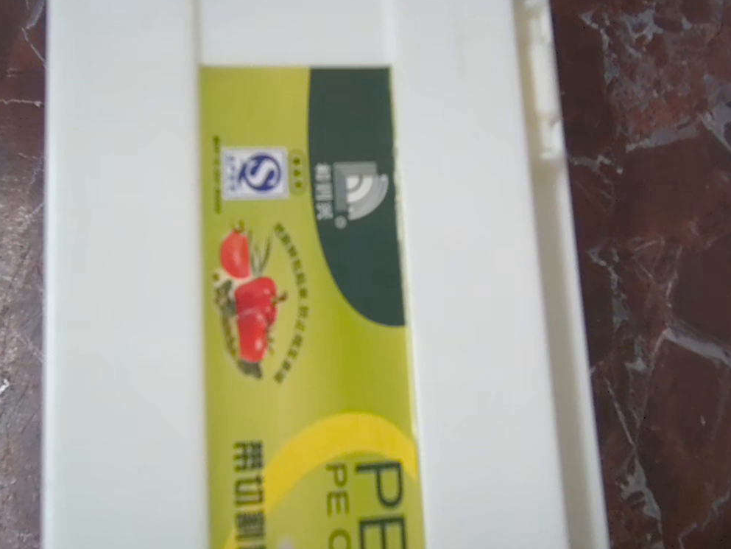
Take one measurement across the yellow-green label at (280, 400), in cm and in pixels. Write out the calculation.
Physical size ≈ 3.1 cm
Edge pixels: (206, 402), (412, 397)
Size in the image = √((412 − 206)² + (402 − 397)²) = 206 px
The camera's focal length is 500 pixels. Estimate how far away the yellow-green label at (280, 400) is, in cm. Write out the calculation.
Distance = focal length × physical size ÷ size in the image = 500 × 3.1 ÷ 206 = 7.5 cm
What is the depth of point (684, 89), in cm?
19.6
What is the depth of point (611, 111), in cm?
19.2
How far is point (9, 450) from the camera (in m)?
0.158
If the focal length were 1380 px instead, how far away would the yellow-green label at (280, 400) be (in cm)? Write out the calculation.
Distance = focal length × physical size ÷ size in the image = 1380 × 3.1 ÷ 206 = 20.8 cm
